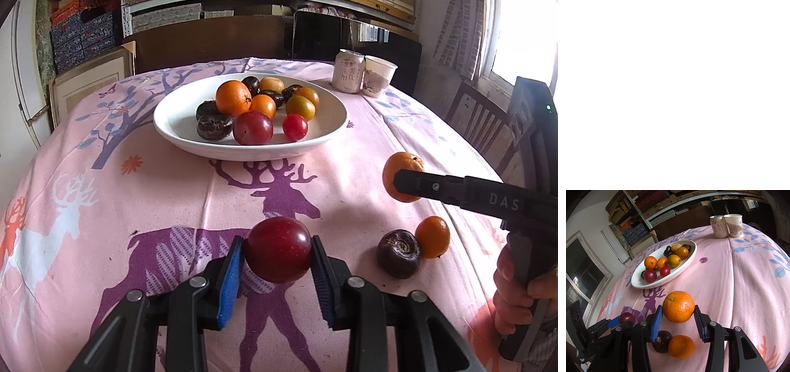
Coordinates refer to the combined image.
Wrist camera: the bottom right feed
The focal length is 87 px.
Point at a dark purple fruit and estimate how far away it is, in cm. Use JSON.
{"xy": [662, 342], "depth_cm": 11.1}
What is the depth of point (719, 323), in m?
0.11
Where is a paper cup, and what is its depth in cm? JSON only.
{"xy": [734, 224], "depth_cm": 19.0}
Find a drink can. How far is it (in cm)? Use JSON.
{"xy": [718, 227], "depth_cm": 23.8}
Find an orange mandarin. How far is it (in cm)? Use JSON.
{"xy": [678, 306], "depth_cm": 10.3}
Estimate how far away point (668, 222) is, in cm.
92.9
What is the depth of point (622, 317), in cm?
14.8
